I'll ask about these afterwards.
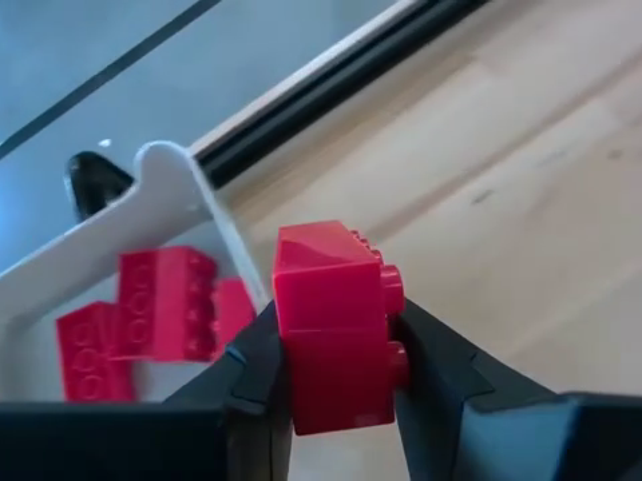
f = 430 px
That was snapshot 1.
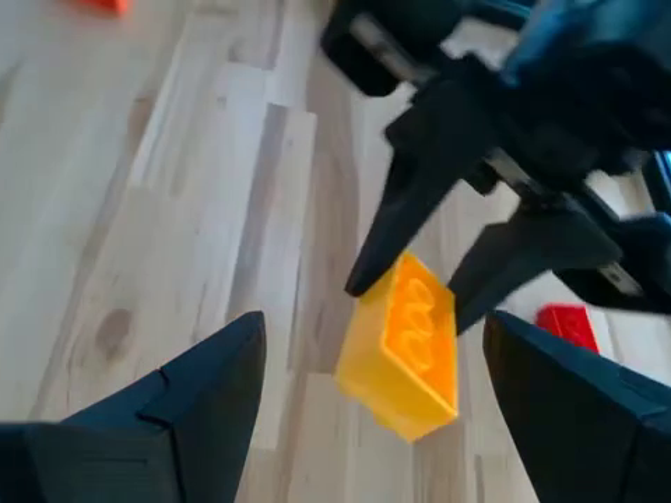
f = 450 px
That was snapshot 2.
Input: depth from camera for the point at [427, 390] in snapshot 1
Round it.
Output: 3in.
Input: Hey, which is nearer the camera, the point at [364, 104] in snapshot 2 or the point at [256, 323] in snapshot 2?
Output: The point at [256, 323] in snapshot 2.
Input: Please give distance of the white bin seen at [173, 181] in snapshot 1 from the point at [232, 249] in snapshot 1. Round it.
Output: 3in.
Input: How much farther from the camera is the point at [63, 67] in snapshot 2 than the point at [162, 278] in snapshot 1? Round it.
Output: 4in.
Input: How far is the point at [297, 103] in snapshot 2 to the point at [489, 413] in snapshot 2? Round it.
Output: 12in.
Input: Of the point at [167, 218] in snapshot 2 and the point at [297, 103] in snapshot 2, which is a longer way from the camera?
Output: The point at [297, 103] in snapshot 2.
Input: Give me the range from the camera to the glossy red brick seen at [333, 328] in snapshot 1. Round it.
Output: 3in.
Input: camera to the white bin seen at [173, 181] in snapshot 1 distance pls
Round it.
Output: 9in.
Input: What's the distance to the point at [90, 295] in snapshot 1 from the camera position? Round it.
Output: 11in.
